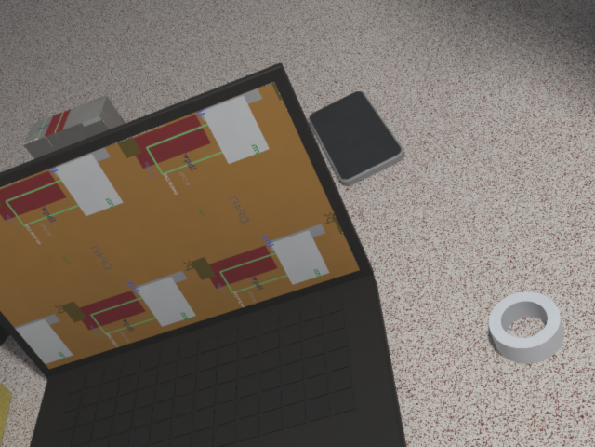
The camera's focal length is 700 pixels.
The estimated depth of the point at (x=175, y=350) from the camera is 0.616 m.
The estimated depth of the laptop at (x=183, y=280) from the camera is 0.595 m.
The estimated depth of the phone at (x=355, y=138) from the camera is 0.742 m.
The estimated depth of the point at (x=134, y=305) from the camera is 0.610 m.
The estimated depth of the point at (x=321, y=240) from the camera is 0.570 m.
The estimated depth of the point at (x=270, y=177) from the camera is 0.539 m.
Measured point to point, the point at (x=392, y=403) and the laptop at (x=183, y=280) are 0.207 m apart.
